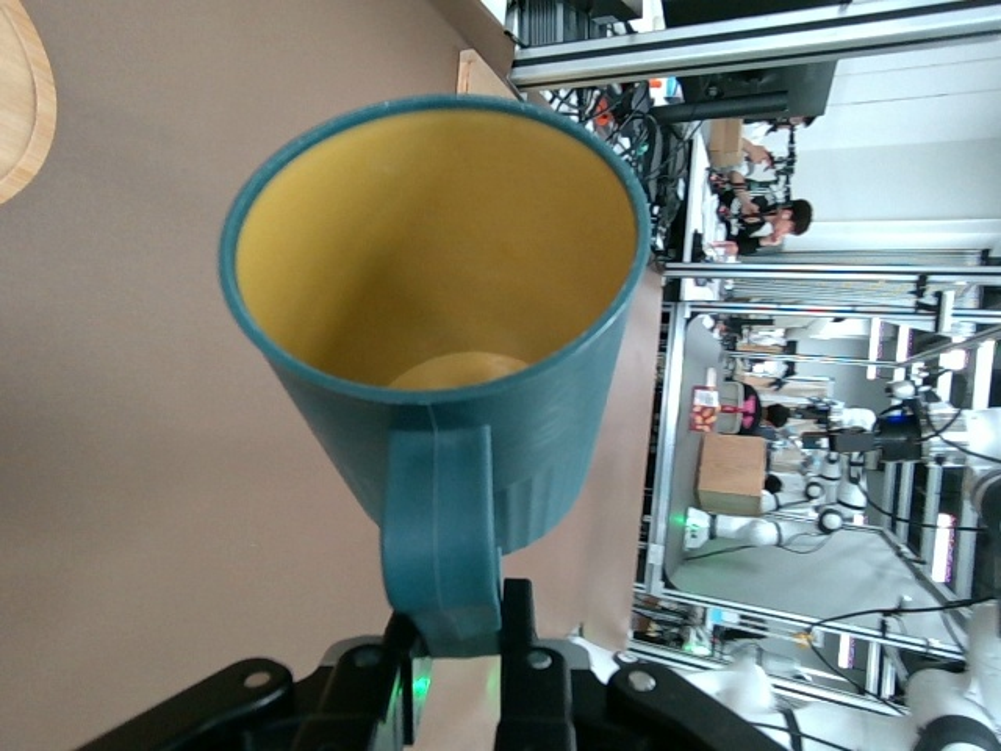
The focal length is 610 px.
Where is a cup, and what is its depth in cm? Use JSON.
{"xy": [455, 313], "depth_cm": 17.5}
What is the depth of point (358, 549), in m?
0.567
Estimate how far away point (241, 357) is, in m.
0.426
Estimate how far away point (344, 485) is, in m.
0.539
